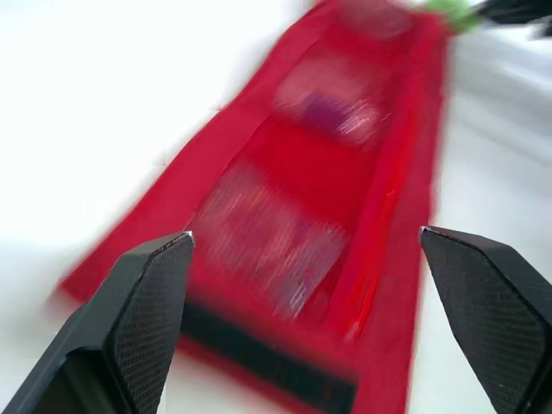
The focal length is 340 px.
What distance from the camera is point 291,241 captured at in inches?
7.58

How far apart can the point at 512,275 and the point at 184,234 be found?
82 millimetres

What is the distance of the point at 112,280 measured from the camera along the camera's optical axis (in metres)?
0.067

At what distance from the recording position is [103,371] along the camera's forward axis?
0.184 feet

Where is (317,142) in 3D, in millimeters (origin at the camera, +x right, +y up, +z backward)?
(28, 47, -237)

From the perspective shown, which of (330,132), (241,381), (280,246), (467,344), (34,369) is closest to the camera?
(34,369)

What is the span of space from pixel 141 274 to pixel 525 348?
2.89 inches

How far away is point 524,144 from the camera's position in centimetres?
33.0

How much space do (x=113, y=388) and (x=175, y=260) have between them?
35 mm

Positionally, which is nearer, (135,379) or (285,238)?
(135,379)

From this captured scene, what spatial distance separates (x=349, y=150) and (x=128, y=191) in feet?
0.488

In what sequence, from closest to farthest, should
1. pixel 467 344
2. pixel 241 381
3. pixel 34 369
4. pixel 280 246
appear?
pixel 34 369, pixel 467 344, pixel 241 381, pixel 280 246

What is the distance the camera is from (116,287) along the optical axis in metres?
0.065

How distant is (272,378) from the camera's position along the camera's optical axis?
154 mm

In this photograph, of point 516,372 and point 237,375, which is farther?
point 237,375

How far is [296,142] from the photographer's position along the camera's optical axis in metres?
0.234

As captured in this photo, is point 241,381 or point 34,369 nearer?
point 34,369

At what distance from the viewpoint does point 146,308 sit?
6.8cm

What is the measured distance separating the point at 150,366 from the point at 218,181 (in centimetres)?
14.5

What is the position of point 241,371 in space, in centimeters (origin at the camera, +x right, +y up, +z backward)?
(-1.6, -7.3, -15.2)

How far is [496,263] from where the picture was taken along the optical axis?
0.226 ft

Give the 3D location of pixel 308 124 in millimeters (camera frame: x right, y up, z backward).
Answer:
(22, 62, -245)

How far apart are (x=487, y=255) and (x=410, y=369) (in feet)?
0.379
